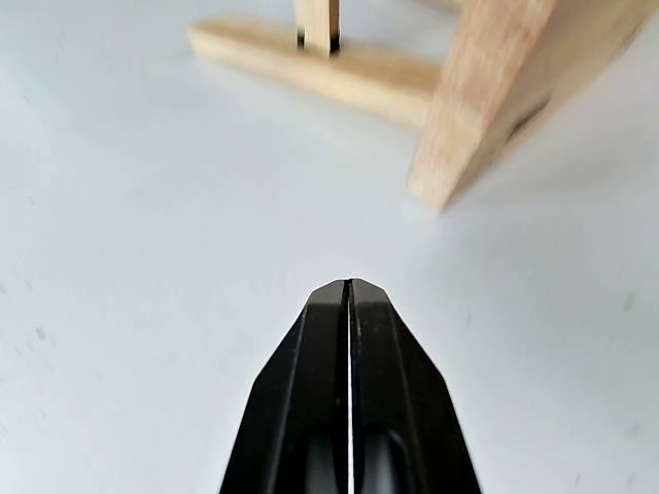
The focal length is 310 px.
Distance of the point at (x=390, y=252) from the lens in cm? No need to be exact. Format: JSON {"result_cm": 14}
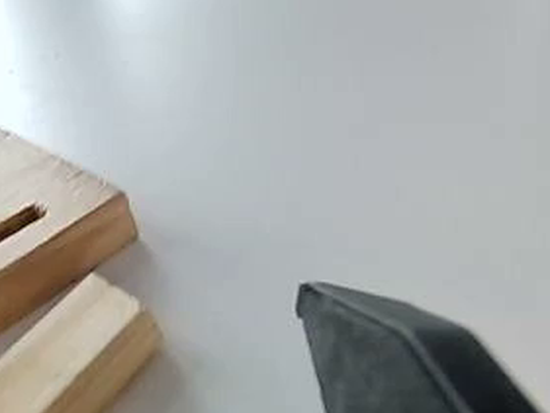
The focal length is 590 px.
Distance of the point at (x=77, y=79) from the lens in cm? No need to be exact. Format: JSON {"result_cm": 42}
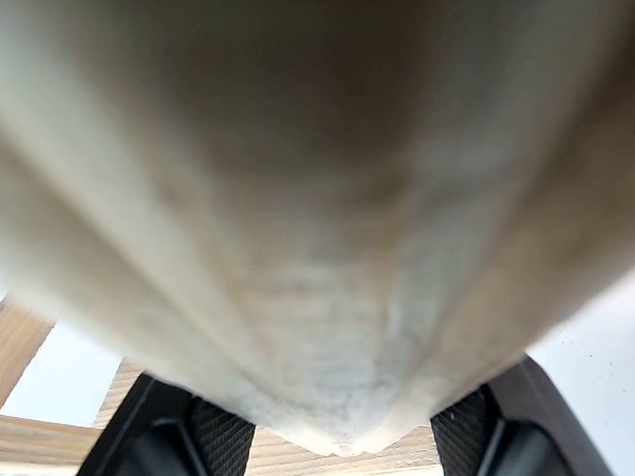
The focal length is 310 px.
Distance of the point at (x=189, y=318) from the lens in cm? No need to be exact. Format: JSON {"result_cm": 6}
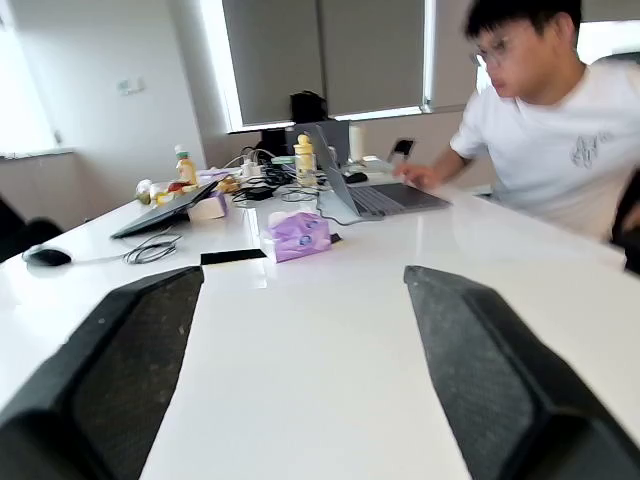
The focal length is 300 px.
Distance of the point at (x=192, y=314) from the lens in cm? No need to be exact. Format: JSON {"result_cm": 9}
